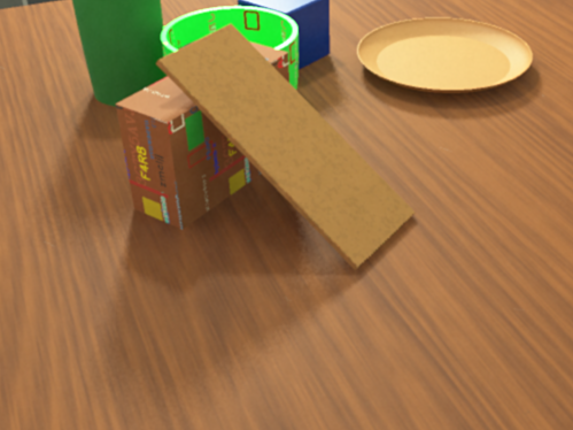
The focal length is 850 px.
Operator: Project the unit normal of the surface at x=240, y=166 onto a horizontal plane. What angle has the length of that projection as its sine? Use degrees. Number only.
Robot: 90
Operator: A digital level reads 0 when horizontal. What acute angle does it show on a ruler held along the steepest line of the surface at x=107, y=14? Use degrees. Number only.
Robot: 89
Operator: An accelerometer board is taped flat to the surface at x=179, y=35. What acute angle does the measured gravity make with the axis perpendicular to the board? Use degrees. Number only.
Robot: 89
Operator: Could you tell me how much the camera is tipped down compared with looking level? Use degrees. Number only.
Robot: 35
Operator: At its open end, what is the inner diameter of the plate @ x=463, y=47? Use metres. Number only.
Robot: 0.145
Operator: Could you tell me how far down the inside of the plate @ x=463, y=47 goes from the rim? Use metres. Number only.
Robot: 0.010
